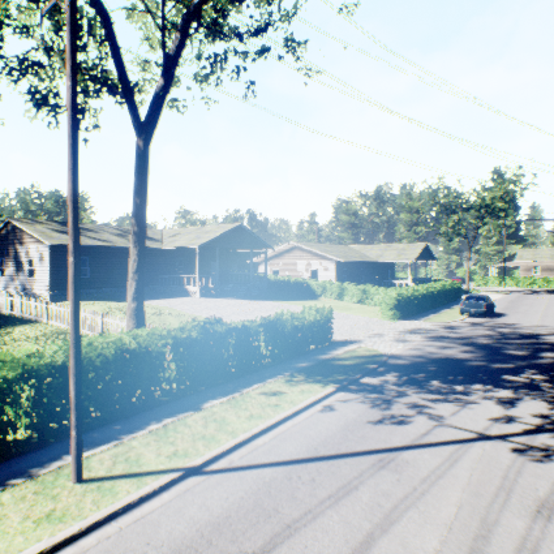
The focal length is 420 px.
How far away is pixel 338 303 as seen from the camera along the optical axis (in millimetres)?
40556

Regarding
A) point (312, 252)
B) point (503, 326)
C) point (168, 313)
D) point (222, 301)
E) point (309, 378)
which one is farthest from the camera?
point (312, 252)

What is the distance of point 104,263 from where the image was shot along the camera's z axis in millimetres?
32624

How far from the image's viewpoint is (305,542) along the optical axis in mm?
6137

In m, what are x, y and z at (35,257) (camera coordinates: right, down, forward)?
(-18.02, -1.43, 29.89)

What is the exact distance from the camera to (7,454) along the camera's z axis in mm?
8684

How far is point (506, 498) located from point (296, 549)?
12.9 ft

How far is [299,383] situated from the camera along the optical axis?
13.9 meters

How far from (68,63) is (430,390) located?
13090 millimetres

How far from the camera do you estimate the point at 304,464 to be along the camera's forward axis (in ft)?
28.0

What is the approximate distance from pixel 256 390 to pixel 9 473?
7.01 metres

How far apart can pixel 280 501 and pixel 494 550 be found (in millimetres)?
3177

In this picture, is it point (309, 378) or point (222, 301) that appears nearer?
point (309, 378)

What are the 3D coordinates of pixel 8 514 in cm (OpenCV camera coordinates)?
(-429, 378, 642)

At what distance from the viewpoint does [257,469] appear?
27.2 feet

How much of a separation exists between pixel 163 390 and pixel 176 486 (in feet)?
15.7

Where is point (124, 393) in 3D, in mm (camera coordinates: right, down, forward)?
(-4089, 3089, 10878)

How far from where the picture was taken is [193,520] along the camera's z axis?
21.6 feet

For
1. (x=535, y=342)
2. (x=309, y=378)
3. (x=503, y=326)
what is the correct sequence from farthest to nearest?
(x=503, y=326), (x=535, y=342), (x=309, y=378)

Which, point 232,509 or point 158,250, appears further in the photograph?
point 158,250

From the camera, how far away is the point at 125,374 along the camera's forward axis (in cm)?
1100

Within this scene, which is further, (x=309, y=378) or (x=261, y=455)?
(x=309, y=378)

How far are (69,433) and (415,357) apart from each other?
13787 mm
